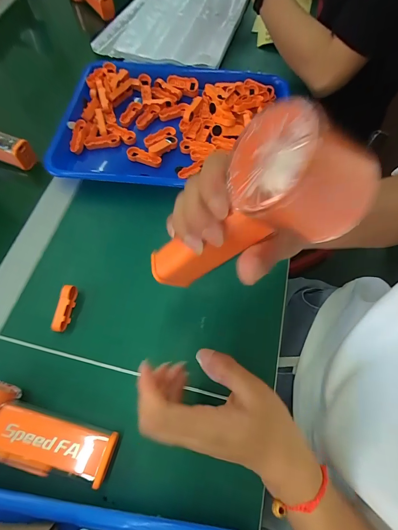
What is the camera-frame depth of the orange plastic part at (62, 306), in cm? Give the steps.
Edges: (72, 285), (58, 332)
True span across the view ≈ 5.4 cm
Span in pixels = sqrt((72 - 58)^2 + (332 - 285)^2) = 49 px
Focal length ≈ 280 px
Distance from the camera = focal length * true span / span in pixels = 280 * 5.4 / 49 = 30.9 cm
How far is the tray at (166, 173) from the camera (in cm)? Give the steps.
Edges: (79, 78), (289, 95)
True span across the view ≈ 30.5 cm
Span in pixels = sqrt((289 - 79)^2 + (95 - 78)^2) = 211 px
Distance from the camera = focal length * true span / span in pixels = 280 * 30.5 / 211 = 40.5 cm
